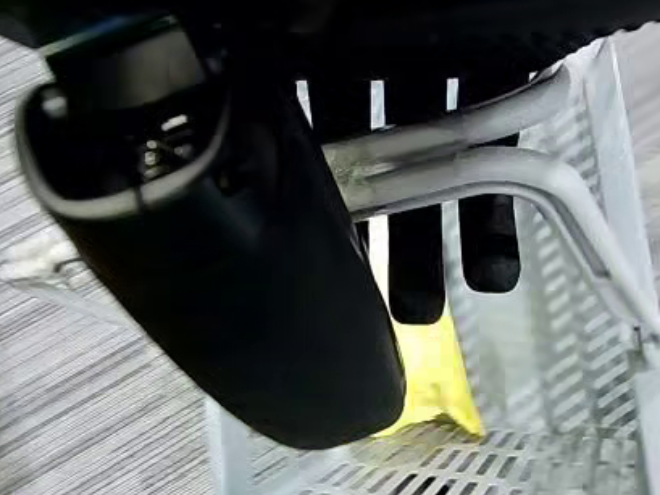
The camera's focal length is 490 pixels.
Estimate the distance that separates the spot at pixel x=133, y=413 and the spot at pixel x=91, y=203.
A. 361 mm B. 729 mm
B
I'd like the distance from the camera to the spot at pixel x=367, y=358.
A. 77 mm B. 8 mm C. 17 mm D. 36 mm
A
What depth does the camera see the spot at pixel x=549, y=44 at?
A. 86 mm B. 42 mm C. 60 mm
C
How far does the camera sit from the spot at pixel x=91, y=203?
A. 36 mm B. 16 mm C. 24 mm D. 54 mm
D
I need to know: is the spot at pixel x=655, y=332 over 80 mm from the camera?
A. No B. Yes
B
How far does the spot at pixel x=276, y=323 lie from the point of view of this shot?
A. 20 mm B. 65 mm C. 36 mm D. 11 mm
B
